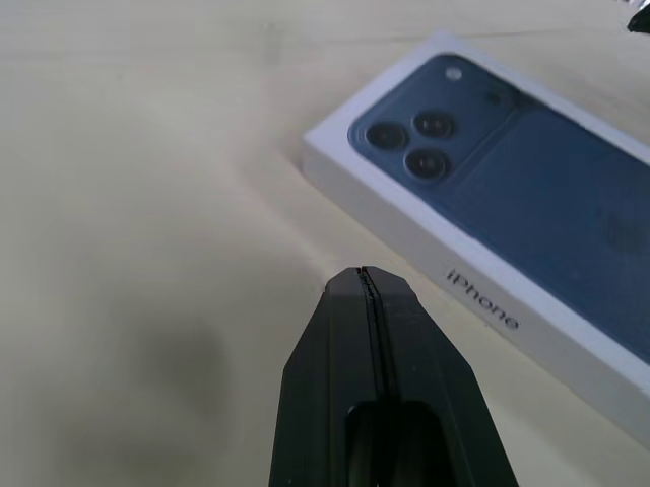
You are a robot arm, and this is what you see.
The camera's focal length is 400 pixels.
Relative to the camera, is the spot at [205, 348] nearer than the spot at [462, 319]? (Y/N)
Y.
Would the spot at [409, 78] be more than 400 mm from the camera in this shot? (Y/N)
N.
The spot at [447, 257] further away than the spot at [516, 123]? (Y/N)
N.
